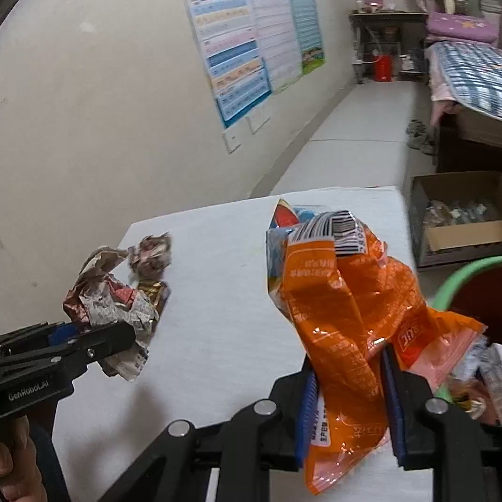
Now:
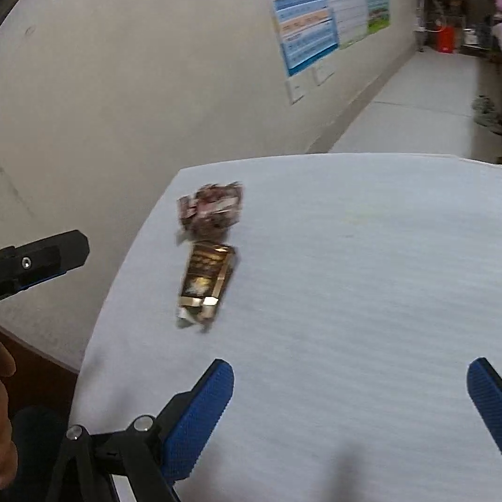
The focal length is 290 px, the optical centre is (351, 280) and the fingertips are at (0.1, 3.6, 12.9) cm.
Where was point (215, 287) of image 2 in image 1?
[152, 312]
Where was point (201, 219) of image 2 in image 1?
[143, 263]
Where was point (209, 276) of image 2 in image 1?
[148, 304]
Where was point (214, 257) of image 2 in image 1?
[152, 291]
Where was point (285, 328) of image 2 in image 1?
[199, 337]
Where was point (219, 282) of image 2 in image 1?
[154, 308]
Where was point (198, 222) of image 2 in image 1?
[141, 265]
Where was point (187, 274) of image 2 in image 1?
[133, 304]
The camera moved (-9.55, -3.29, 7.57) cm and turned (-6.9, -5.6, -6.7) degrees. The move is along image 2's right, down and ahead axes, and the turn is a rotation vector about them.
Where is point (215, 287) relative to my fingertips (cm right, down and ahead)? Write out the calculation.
Match in image 1: (152, 312)
Lens distortion: large, but it has little effect on this depth
Without the rotation = (152, 312) rotated by (6.9, 5.6, 6.7) degrees = (191, 256)
Disparity in y = 256 - 287 = -31 px
Pixels from centre = 256 - 280 = -24 px
Depth = (focal length × move down - pixels from centre × move ahead) / disparity = (290 × (-3.29) - (-24) × 7.57) / (-31) = (-954.1 - (-181.68)) / (-31) = -772.42 / (-31) = 24.9 cm
Right of the camera ≈ -12.6 cm
Down from the camera ≈ 0.7 cm
Offset = (right, down, depth) - fingertips = (-12.6, 0.7, 24.9) - (0.1, 3.6, 12.9) = (-12.7, -2.9, 12.0) cm
Between the fingers? no
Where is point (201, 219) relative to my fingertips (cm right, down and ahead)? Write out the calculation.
Match in image 1: (143, 263)
Lens distortion: too large to triangulate
Estimated depth ≈ 28.3 cm
Right of the camera ≈ -16.5 cm
Down from the camera ≈ -6.7 cm
Offset = (right, down, depth) - fingertips = (-16.5, -6.7, 28.3) - (0.1, 3.6, 12.9) = (-16.6, -10.3, 15.4) cm
Between the fingers? no
